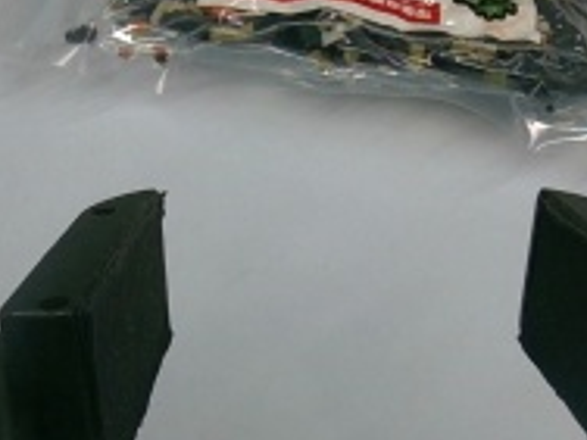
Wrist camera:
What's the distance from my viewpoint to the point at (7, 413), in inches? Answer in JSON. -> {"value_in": 2.6}
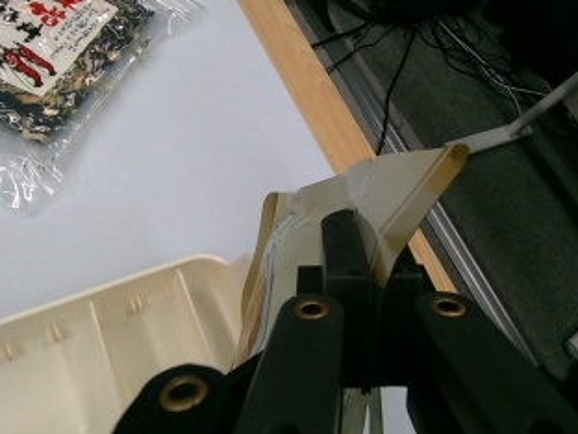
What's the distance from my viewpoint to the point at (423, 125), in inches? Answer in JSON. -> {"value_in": 57.4}
